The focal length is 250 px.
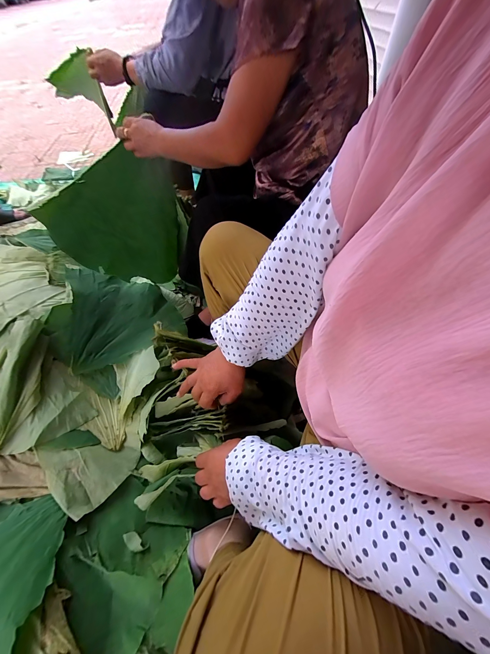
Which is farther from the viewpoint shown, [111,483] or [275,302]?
[111,483]

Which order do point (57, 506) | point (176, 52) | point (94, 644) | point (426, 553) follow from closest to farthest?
point (426, 553), point (94, 644), point (57, 506), point (176, 52)

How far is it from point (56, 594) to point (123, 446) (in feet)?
0.907

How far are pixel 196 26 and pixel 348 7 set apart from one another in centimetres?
55.8

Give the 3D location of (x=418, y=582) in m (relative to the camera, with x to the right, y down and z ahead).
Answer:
(0.119, 0.175, 0.171)

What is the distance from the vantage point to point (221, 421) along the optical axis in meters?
0.533

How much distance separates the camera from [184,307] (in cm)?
95.7

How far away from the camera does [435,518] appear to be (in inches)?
6.85

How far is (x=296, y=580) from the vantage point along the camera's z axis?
24.2 cm

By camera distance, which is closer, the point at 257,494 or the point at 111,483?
the point at 257,494

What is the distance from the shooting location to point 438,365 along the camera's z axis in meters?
0.158

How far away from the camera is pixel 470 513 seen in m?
0.160

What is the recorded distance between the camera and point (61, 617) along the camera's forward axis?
0.458 meters

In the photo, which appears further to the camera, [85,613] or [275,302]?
[85,613]

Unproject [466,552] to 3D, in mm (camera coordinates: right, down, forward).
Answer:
(133, 136, 150)

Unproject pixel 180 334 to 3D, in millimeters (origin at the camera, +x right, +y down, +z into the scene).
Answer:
(-149, 18, 577)

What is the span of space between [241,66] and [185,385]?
0.599 m

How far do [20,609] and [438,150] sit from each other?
2.756 ft

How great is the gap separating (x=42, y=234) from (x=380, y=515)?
4.142 ft

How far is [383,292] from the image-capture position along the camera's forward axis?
20.7 centimetres

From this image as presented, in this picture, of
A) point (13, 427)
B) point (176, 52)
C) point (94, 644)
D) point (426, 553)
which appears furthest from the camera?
point (176, 52)

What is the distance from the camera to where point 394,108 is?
0.587ft
